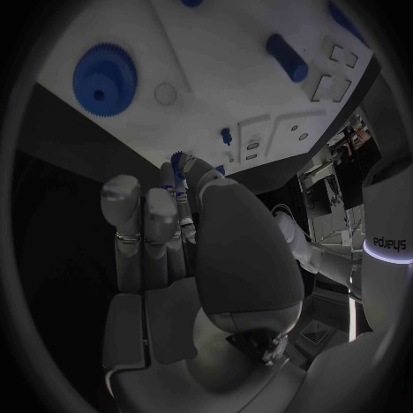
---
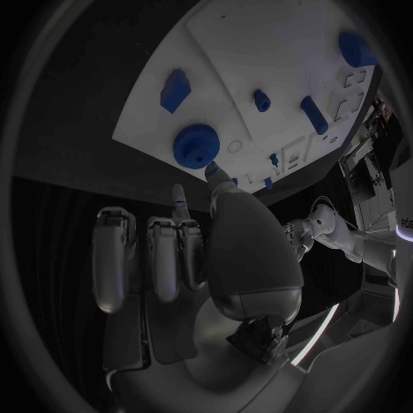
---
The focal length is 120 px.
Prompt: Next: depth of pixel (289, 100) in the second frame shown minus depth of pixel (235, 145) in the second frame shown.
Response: -7.3 cm

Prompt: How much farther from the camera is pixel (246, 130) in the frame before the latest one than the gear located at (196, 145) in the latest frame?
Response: 3.4 cm

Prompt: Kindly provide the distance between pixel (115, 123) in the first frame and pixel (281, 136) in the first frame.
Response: 26.3 cm

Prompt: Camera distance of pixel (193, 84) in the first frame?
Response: 8.7 cm

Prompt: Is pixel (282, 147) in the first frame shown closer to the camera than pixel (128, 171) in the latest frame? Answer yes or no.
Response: No

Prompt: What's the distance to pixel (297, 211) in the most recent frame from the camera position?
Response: 98.2 cm

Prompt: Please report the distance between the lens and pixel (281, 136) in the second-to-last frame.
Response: 18.4 cm

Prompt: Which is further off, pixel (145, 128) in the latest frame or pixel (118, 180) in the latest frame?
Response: Pixel (118, 180) in the latest frame

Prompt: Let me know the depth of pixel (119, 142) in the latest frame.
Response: 11.6 cm

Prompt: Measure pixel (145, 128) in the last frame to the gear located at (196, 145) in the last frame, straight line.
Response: 6.0 cm

